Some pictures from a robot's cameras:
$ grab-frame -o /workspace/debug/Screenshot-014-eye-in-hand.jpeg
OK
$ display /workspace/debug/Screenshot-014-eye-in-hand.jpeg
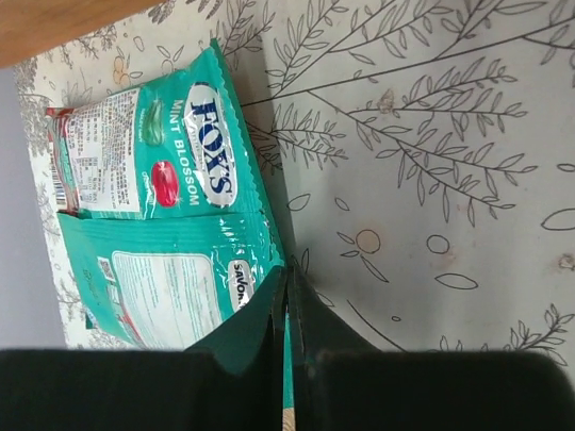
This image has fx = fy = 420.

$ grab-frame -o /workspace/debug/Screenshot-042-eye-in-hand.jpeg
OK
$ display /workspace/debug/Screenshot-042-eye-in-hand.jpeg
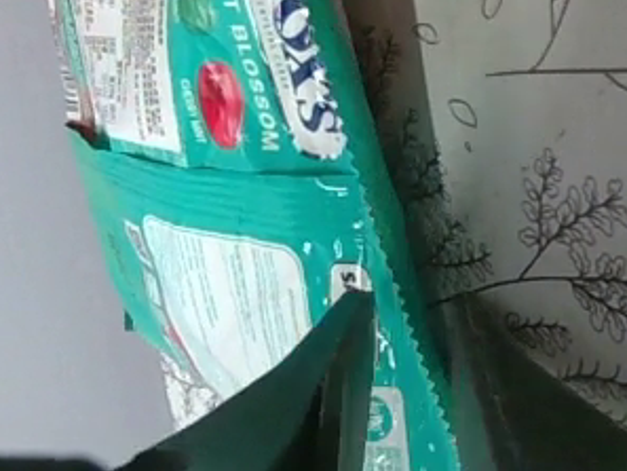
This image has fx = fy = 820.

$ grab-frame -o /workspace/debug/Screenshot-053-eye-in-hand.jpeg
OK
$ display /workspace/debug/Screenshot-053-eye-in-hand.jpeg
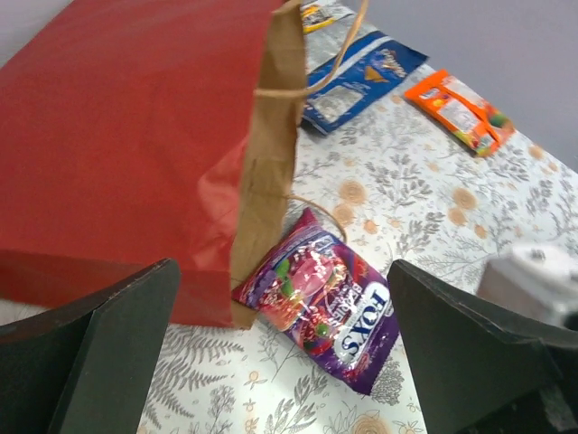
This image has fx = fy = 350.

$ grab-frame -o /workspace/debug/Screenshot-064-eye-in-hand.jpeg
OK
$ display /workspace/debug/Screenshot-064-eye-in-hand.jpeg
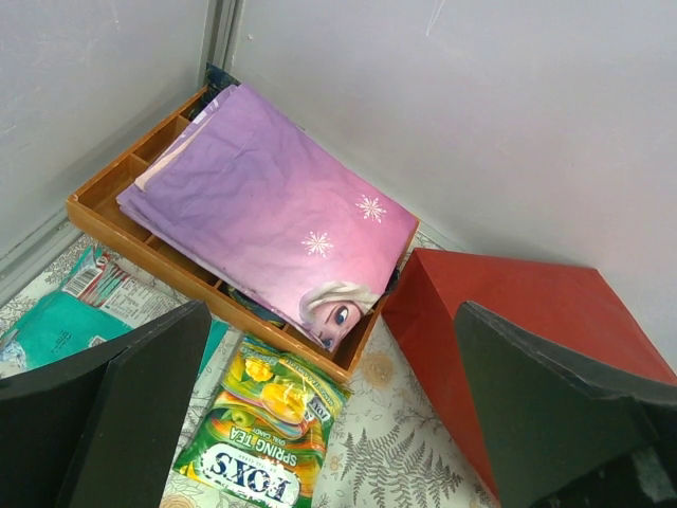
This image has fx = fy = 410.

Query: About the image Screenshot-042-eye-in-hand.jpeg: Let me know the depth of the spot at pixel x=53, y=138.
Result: roughly 0.341 metres
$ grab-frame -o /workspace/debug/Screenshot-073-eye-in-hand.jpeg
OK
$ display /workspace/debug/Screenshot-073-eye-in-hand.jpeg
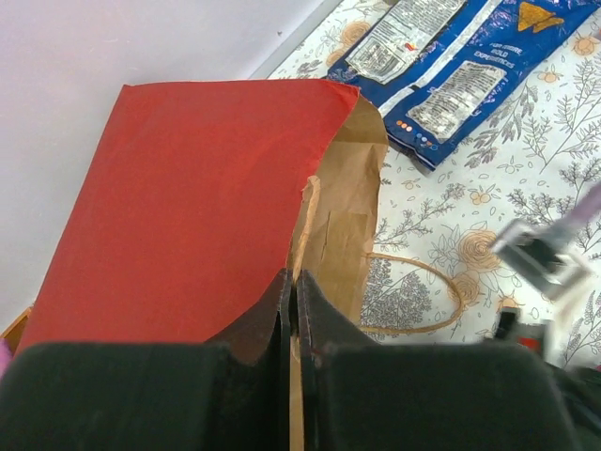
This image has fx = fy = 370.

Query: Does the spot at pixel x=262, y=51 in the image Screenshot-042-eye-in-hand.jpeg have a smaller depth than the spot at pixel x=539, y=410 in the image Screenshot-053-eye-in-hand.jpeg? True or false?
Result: false
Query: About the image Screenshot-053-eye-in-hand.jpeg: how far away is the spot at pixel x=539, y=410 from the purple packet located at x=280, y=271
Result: roughly 0.309 metres
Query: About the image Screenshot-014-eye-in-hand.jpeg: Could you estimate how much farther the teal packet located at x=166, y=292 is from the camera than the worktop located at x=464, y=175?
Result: roughly 0.082 metres
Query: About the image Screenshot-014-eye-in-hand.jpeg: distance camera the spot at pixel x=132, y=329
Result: roughly 0.220 metres
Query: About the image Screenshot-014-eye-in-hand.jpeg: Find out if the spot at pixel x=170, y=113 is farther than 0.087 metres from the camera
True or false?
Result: true
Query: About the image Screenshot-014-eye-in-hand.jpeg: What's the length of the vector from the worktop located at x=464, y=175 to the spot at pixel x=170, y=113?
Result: roughly 0.108 metres
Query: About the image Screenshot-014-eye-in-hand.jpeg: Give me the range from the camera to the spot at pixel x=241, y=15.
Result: roughly 0.145 metres
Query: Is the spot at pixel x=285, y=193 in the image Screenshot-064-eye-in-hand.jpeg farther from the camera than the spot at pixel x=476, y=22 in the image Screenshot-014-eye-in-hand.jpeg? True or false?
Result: true
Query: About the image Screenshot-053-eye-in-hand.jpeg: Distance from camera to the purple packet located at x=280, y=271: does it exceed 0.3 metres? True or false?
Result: true
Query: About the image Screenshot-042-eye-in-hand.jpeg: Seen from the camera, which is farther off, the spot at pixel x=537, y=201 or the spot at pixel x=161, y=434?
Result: the spot at pixel x=537, y=201
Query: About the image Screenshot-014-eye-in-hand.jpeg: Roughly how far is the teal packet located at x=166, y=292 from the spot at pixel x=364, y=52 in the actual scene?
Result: roughly 0.132 metres
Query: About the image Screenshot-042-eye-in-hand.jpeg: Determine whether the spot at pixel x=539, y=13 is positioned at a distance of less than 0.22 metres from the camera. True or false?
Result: true
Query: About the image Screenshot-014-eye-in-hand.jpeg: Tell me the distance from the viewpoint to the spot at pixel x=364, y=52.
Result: roughly 0.117 metres
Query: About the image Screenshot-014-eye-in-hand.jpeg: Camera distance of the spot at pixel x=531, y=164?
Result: roughly 0.095 metres
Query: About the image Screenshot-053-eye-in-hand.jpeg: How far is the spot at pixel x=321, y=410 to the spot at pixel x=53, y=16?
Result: roughly 0.513 metres
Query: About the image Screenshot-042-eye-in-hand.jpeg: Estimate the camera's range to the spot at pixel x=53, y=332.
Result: roughly 0.361 metres
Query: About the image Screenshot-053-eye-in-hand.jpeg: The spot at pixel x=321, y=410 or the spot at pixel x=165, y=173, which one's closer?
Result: the spot at pixel x=165, y=173
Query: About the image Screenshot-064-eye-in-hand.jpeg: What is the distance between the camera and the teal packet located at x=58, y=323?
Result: roughly 0.378 metres
